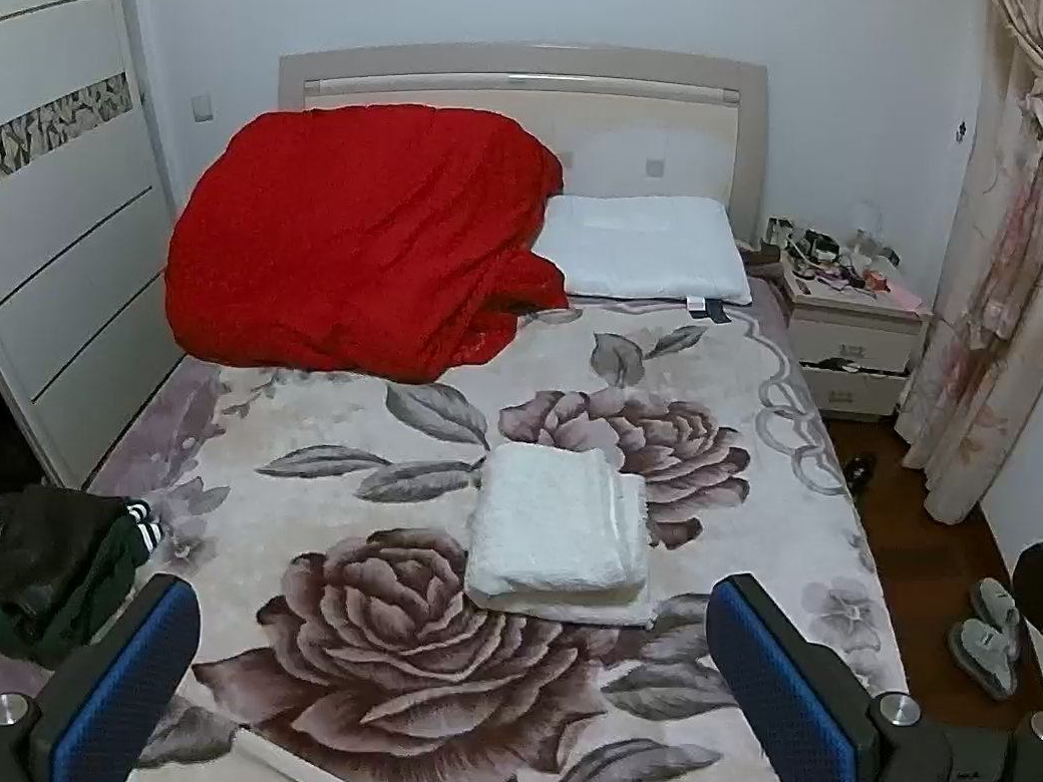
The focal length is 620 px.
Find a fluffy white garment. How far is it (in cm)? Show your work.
Location: (559, 523)
Edges: (471, 524), (648, 542)
Size in pixels = √((648 − 471)² + (542 − 524)²) = 178 px
Actual size ≈ 23.8 cm
Distance from the camera = focal length × actual size / size in pixels = 620 × 23.8 / 178 = 82.9 cm
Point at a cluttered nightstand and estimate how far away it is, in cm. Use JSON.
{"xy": [854, 338], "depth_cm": 143.5}
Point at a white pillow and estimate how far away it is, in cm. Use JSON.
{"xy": [632, 248], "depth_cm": 143.0}
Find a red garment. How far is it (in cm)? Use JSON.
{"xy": [364, 239], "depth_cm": 125.5}
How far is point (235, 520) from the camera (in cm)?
93.7
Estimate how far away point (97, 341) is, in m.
1.656
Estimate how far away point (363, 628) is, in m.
0.777
